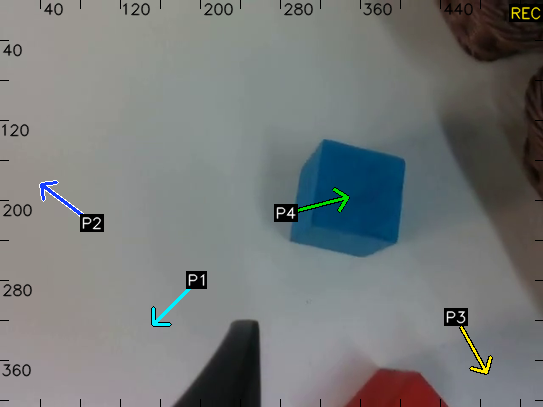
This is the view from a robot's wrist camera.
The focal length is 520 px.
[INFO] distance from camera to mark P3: 0.32 metres
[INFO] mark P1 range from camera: 0.29 metres
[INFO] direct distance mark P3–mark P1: 0.20 metres
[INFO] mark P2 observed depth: 0.30 metres
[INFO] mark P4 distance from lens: 0.28 metres
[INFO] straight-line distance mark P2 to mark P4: 0.17 metres
